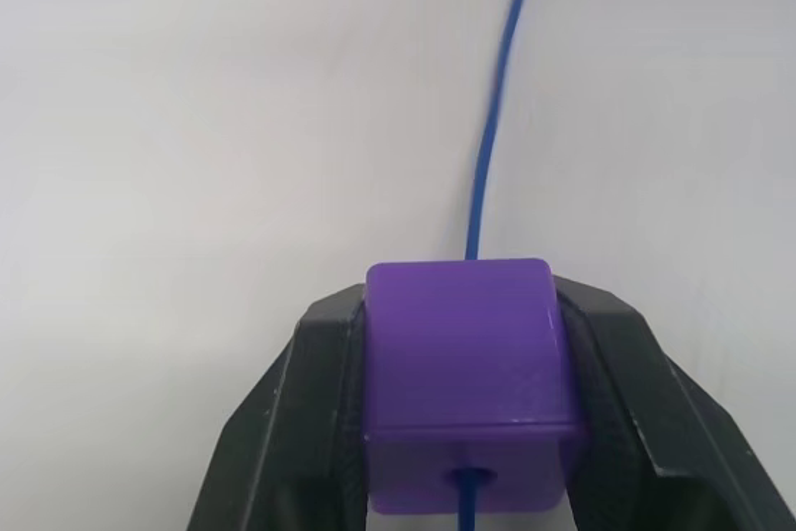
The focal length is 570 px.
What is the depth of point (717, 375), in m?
0.099
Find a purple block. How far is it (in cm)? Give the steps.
Pixel: (474, 383)
Edge pixels: (472, 262), (475, 467)
Span in pixels = √((475 − 472)² + (467 − 262)²) = 205 px
True span ≈ 2.9 cm
Distance from the camera = focal length × true span / span in pixels = 570 × 2.9 / 205 = 8.1 cm
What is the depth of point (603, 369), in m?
0.067
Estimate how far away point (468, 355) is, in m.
0.076
